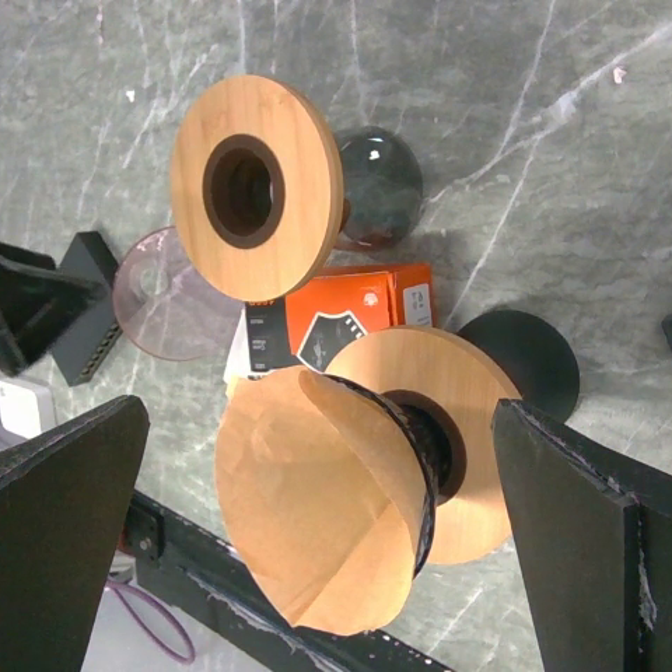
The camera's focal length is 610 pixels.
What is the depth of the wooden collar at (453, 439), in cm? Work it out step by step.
Physical size ≈ 11.0 cm
Edges: (394, 327), (507, 540)
Size in pixels = sqrt((507 - 394)^2 + (540 - 327)^2) = 241 px
Distance = focal length * physical size / size in pixels = 610 * 11.0 / 241 = 27.8 cm
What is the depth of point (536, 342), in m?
0.383
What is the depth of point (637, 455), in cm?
37.7
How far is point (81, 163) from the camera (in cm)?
64.7
